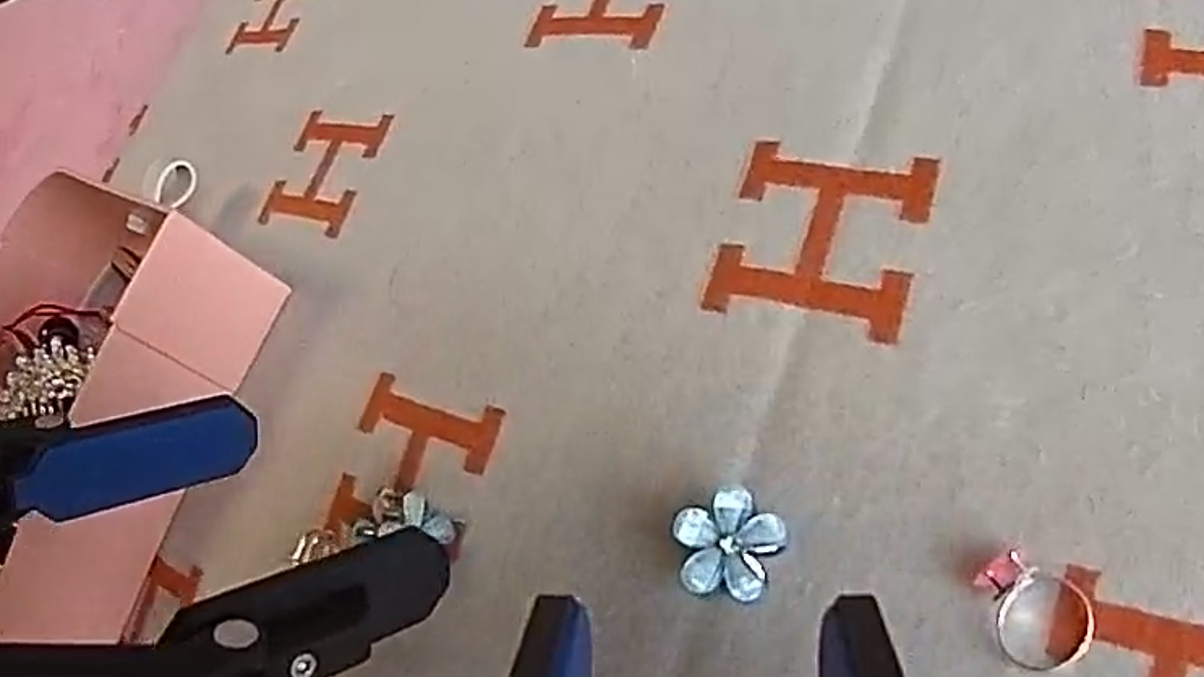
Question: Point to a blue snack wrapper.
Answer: I don't see the blue snack wrapper anywhere in the frame.

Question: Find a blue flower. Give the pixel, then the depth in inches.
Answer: (728, 541), 7.3 inches

